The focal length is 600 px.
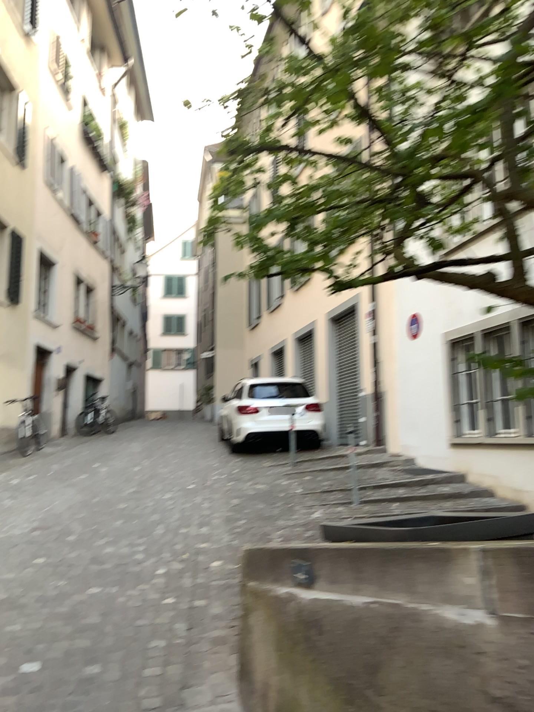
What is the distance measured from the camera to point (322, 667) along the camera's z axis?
1956mm

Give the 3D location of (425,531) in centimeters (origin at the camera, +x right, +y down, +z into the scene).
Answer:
(59, 66, 223)

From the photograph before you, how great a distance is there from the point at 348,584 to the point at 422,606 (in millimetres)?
354

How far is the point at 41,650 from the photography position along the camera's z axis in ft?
9.71

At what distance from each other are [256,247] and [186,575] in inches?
96.9

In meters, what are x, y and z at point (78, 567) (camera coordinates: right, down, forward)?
(-1.32, 1.49, 4.14)

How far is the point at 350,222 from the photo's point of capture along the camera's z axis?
2.28 metres

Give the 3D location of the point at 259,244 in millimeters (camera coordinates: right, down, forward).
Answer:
(-40, -459, 2500)

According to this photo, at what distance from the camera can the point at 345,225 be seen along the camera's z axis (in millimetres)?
2301

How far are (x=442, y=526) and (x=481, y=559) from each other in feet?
3.06

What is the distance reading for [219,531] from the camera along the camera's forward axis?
497cm

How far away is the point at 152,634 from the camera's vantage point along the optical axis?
3.12m

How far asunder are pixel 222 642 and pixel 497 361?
1950 millimetres

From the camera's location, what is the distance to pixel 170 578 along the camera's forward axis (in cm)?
393

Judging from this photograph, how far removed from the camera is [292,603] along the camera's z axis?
7.05 feet

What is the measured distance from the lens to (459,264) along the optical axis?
8.13 feet
